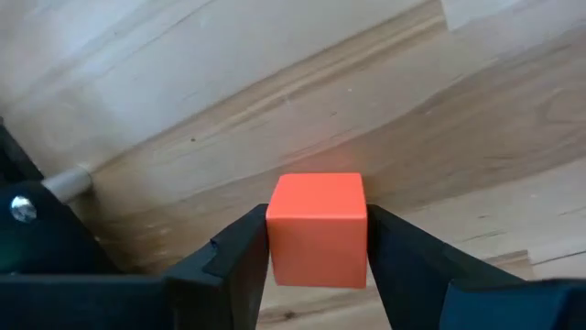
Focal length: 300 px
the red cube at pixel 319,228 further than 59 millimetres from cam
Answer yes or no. Yes
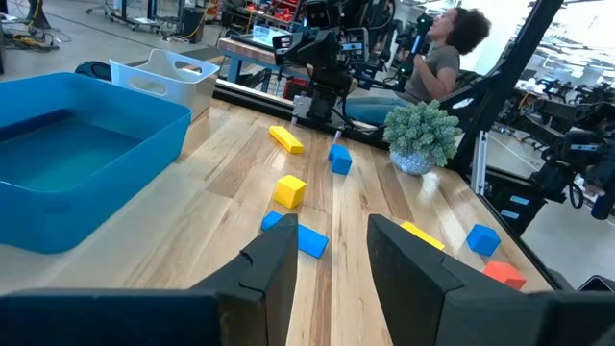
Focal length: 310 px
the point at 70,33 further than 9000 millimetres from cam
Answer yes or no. No
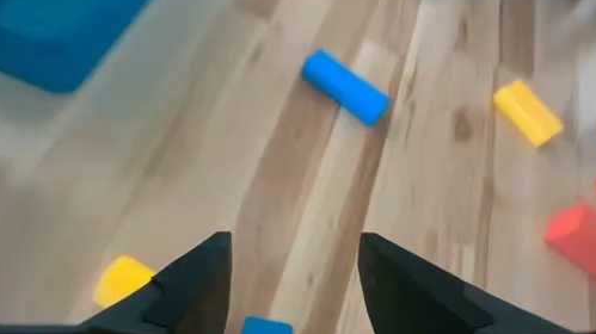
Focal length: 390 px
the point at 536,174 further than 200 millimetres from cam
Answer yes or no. Yes
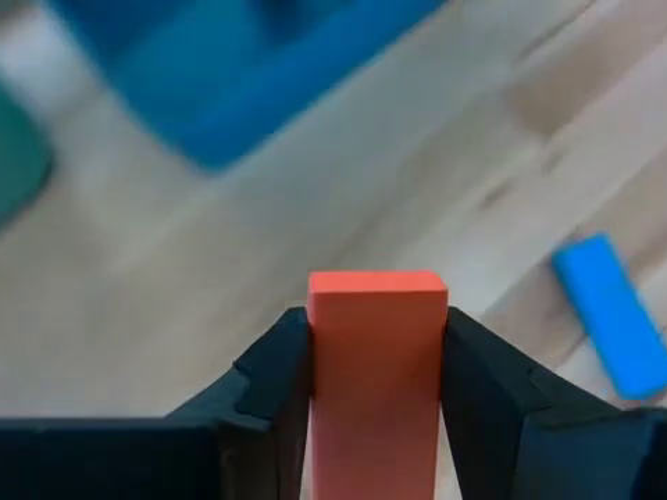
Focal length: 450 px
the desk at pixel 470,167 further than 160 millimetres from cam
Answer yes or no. Yes
